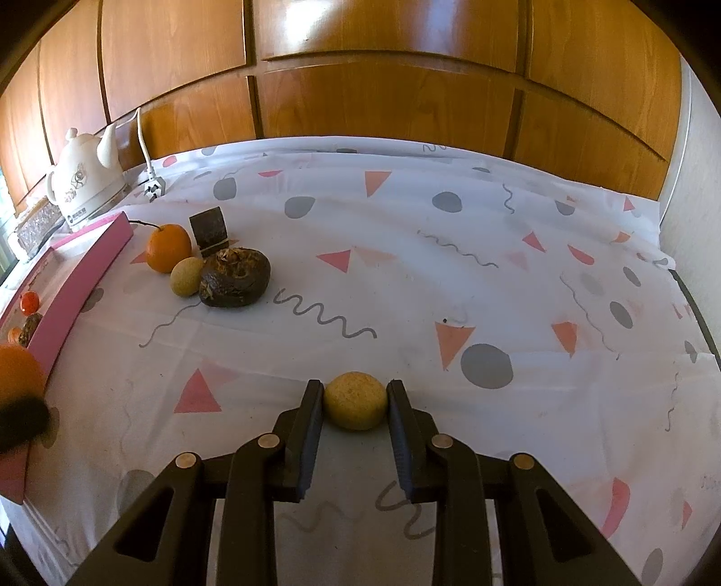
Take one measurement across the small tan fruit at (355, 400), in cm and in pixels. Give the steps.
Actual size ≈ 2.5 cm
Edges: (355, 371), (355, 432)
Apparent size = 432 − 371 = 61 px
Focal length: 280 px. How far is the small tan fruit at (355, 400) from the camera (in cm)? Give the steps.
Distance = focal length × actual size ÷ apparent size = 280 × 2.5 ÷ 61 = 11.5 cm
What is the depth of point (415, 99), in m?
0.293
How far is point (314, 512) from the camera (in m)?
0.086
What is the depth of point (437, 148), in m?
0.321
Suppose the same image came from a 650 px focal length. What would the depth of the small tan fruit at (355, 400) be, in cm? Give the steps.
Distance = focal length × actual size ÷ apparent size = 650 × 2.5 ÷ 61 = 26.6 cm
